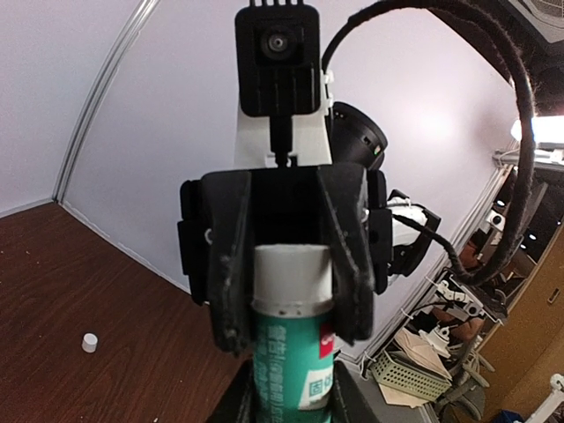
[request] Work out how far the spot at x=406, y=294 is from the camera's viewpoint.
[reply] 748 mm
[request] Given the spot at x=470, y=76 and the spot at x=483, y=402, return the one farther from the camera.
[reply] the spot at x=483, y=402
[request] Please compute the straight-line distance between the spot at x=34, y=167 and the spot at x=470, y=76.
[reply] 1122 mm
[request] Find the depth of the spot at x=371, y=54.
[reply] 613 mm
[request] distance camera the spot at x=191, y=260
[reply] 142 mm
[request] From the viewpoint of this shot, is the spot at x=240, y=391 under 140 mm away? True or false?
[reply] true
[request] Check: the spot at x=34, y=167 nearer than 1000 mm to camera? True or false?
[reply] true
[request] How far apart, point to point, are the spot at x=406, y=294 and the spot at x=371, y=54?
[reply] 623 mm
